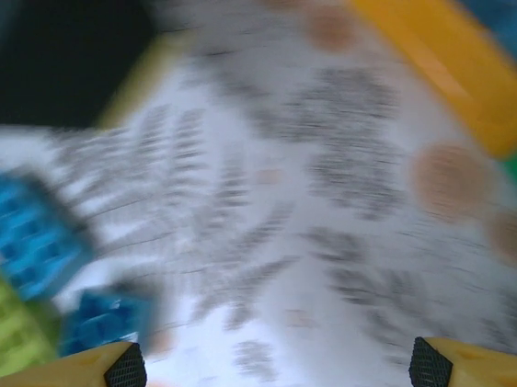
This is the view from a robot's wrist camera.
If the gripper stays perfectly still, does the blue lego at 109,316 have to move to the right to line up with it? Return a boolean.
True
What's the sideways direction that gets the gripper clear of the light green lego at 11,340?
Right.
Hey, if I nudge the gripper 2.7 cm forward, are the fingertips going to end up past the blue lego at 109,316? Return a boolean.
False
